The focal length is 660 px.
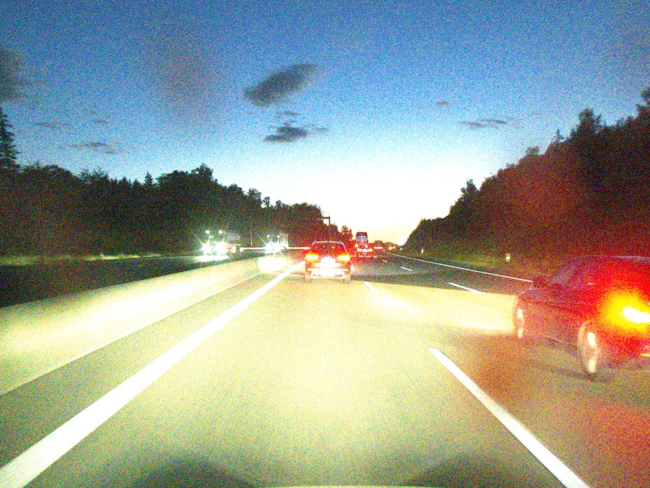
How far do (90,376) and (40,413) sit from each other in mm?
1654

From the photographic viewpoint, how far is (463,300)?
736 inches

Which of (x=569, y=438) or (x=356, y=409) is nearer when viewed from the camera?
(x=569, y=438)

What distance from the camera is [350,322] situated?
13.1 metres

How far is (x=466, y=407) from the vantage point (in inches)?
251

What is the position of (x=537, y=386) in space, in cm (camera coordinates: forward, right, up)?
(740, 238, -151)

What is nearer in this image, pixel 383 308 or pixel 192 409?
pixel 192 409

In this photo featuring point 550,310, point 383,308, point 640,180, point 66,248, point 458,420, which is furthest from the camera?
point 66,248

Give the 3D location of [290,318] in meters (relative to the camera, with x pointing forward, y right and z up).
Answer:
(13.72, -0.72, -1.47)

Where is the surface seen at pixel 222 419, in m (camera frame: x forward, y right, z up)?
(5.77, -0.89, -1.46)

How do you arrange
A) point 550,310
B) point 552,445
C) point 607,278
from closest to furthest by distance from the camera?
point 552,445, point 607,278, point 550,310

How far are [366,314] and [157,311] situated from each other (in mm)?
4535

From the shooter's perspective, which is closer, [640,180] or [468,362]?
[468,362]

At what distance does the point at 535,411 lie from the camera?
624 centimetres

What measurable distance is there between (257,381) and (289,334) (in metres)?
3.71

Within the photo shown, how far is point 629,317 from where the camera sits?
22.7 feet

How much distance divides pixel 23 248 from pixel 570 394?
61.4 metres

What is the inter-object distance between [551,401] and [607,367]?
1250 millimetres

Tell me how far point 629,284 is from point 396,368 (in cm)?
287

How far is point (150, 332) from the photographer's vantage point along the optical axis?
11155mm

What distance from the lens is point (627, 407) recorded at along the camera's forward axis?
6.39m

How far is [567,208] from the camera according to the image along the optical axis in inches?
2171

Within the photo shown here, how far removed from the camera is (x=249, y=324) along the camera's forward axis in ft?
41.4
